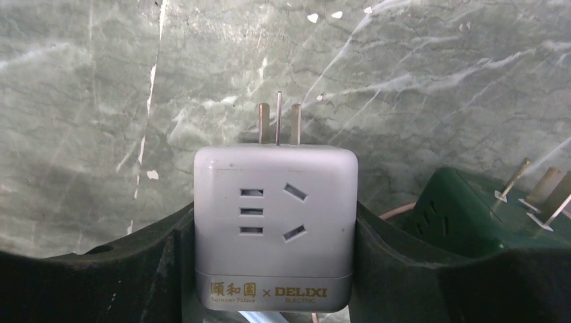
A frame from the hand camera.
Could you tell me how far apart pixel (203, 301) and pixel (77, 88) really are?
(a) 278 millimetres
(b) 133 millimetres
b
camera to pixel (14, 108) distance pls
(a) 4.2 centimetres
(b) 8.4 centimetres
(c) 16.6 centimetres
c
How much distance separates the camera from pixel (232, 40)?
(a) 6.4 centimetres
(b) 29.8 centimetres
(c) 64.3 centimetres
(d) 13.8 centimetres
d
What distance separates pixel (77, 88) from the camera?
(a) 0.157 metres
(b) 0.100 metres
a
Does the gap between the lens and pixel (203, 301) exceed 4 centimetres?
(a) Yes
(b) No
a
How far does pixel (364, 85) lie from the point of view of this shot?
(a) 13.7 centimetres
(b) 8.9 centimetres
a
